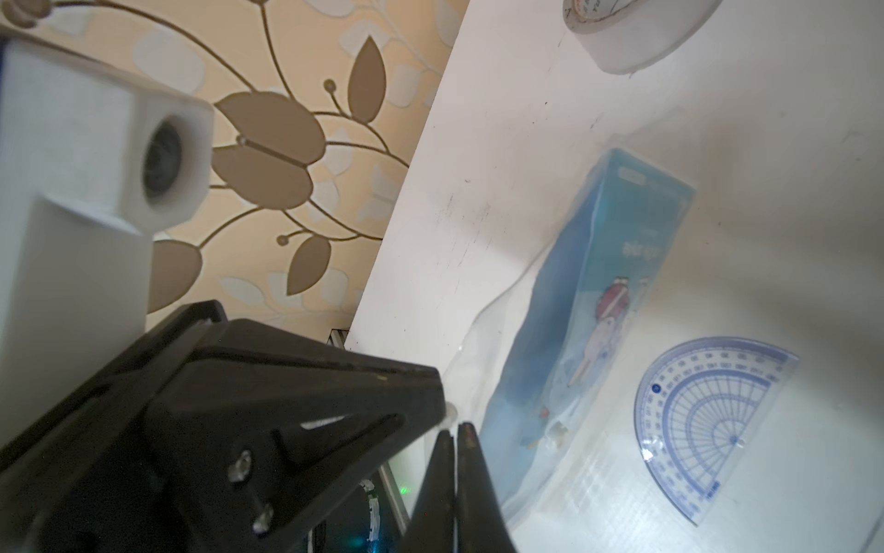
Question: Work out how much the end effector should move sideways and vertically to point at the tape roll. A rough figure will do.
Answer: Right 12 centimetres / up 13 centimetres

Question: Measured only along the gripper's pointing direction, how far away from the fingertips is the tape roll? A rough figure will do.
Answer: About 19 centimetres

